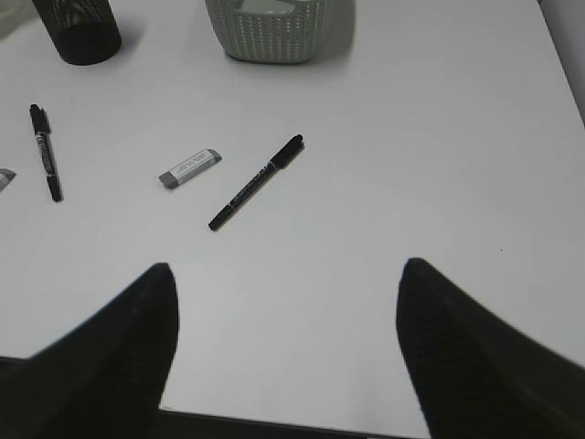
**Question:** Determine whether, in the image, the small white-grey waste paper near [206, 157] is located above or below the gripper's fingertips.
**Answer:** Above.

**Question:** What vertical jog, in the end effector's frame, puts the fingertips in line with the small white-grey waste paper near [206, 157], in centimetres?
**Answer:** Down 7.1cm.

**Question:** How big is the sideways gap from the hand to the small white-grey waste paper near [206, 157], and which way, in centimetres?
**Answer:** Left 7.8cm.

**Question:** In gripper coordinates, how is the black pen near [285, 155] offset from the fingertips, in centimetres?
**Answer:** Right 0.2cm; down 7.1cm; forward 33.1cm.

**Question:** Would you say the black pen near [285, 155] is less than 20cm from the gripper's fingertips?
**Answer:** No.

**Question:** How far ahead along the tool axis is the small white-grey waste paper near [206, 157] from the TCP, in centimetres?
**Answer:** About 32.9cm.

